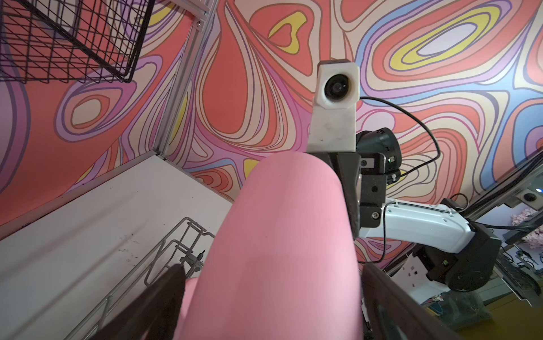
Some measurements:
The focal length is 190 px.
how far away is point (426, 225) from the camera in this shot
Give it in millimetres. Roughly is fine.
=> 306 mm
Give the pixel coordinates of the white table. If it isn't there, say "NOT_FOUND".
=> (88, 220)
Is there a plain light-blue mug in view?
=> No
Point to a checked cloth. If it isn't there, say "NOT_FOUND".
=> NOT_FOUND
